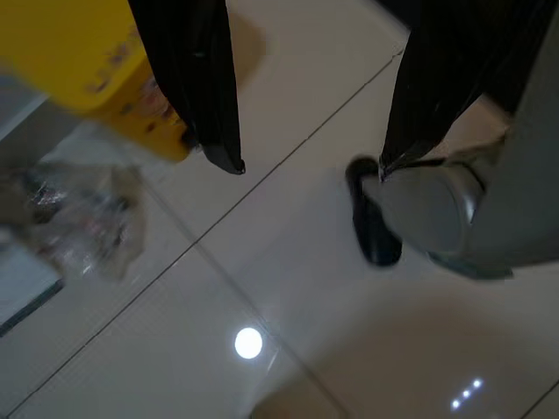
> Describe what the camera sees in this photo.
The view looks down at a shiny, pale tiled floor with dark lines between the tiles and bright lights reflected in it. A blurry yellow object and some crumpled clear plastic are on the left, and a small black object lies beside a rounded greyish thing on the right. Two black gripper fingers reach in from the top.
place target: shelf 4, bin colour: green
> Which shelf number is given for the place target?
Shelf 4
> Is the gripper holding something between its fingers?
No, there is nothing held between the fingers.
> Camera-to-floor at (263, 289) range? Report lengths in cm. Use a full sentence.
The z-distance from the camera to the floor at (263, 289) is 64.1 cm.
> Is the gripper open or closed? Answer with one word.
Open
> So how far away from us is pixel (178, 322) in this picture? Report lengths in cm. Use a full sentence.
Seen from the camera, pixel (178, 322) lies at a depth of 63.4 cm.
